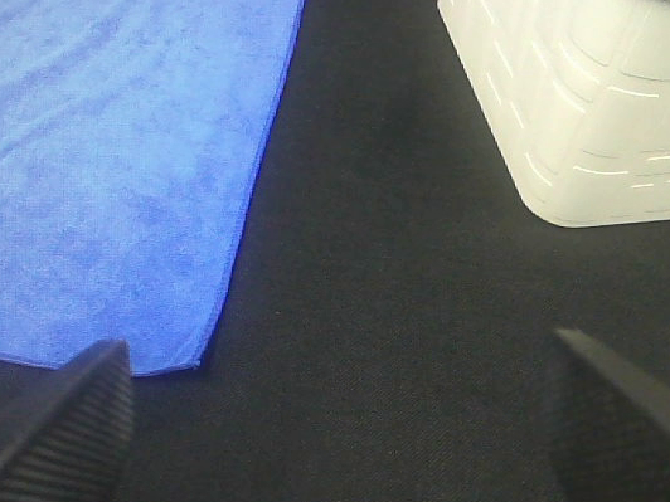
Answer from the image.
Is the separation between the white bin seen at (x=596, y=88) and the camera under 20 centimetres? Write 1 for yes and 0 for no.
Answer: 0
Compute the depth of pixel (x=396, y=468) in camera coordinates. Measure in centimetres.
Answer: Approximately 36.0 centimetres
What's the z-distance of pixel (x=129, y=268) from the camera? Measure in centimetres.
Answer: Approximately 42.9 centimetres
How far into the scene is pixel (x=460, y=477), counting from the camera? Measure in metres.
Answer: Approximately 0.357 metres
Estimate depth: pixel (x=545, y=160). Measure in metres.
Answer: Approximately 0.416 metres
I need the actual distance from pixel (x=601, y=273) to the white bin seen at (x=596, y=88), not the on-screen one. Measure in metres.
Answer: Approximately 0.146 metres
